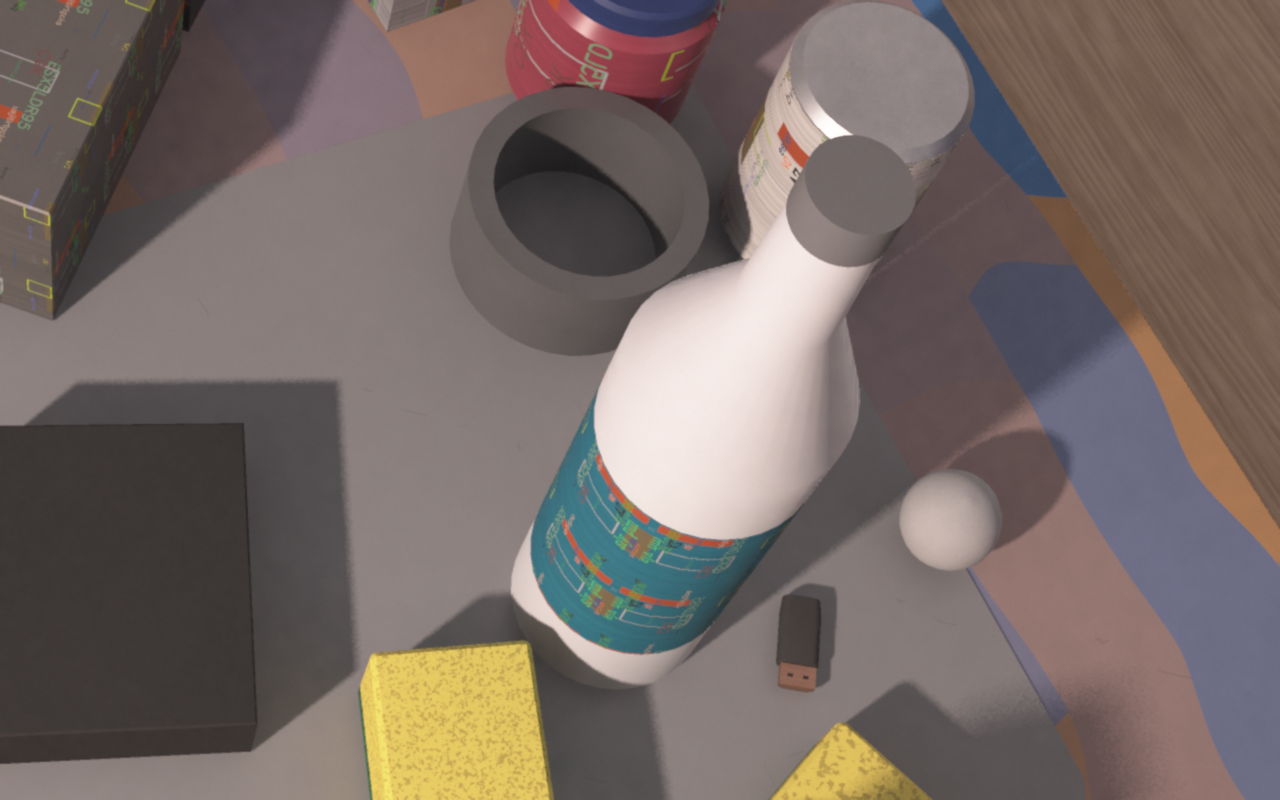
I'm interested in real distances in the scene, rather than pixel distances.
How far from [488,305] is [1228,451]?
1.054 ft

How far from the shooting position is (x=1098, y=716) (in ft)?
2.76

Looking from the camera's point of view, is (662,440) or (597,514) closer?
(662,440)

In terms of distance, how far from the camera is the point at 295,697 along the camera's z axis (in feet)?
2.53

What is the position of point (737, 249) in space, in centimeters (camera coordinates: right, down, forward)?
(4.0, -6.2, 89.1)

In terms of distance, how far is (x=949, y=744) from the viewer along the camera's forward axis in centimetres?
82.2

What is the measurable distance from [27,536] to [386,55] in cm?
27.0

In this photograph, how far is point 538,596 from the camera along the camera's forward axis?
2.531ft

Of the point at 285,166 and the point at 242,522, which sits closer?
the point at 242,522

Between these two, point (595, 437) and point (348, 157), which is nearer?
point (595, 437)

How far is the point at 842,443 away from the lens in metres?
0.65

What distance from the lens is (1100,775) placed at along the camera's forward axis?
0.83 metres

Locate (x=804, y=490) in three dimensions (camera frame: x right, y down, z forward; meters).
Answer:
(0.050, 0.027, 0.652)

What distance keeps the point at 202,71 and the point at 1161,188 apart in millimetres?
1217

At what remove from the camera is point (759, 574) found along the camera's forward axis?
2.738ft

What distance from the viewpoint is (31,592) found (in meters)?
0.73

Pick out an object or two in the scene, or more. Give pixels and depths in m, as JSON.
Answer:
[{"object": "can", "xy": [849, 92], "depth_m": 0.807}, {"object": "bottle", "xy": [708, 432], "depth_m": 0.625}]

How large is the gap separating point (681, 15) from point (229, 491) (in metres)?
0.25
